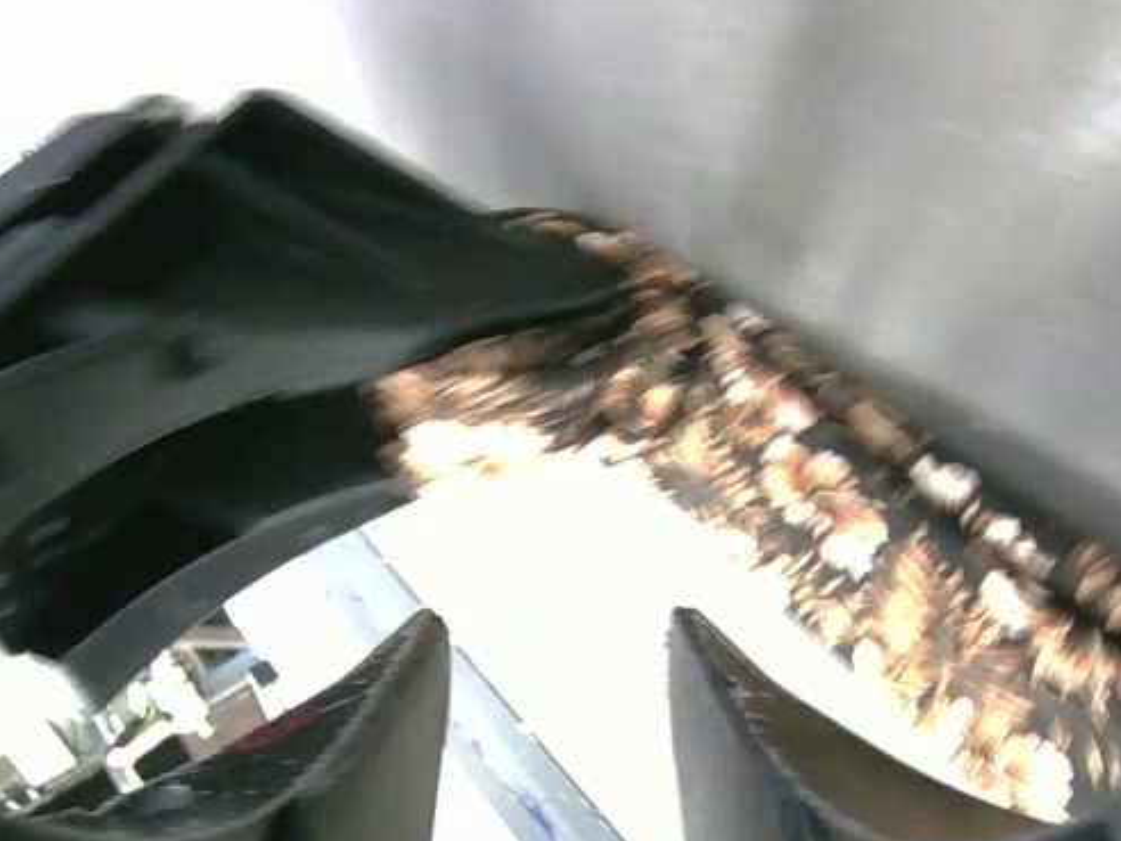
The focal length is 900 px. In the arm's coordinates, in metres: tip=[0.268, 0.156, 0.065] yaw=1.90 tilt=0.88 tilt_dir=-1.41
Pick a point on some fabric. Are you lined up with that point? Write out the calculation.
Fabric: at (1074, 687)
Where the gripper would land if it went straight down: (734, 516)
Error right in the picture ≈ 0.064 m
Error up in the picture ≈ 0.007 m (as if seen from straight overhead; perspective puts the point's pixel below the landing spot)
Picture right, in the arm's axes = (cos(yaw), sin(yaw)) = (cos(1.90), sin(1.90)) = (-0.323, 0.946)
Picture up, in the arm's axes = (-sin(yaw), cos(yaw)) = (-0.946, -0.323)
Move = error right × picture right + error up × picture up = 0.064 × (-0.323, 0.946) + 0.007 × (-0.946, -0.323) = (-0.027, 0.058) m
Target = tip + move = (0.268, 0.156) + (-0.027, 0.058) = (0.241, 0.214) m
Distance to move = √((-0.027)² + 0.058²) = 0.064 m
Lined up (within 0.02 m)? 0.064 ≥ 0.02, so no
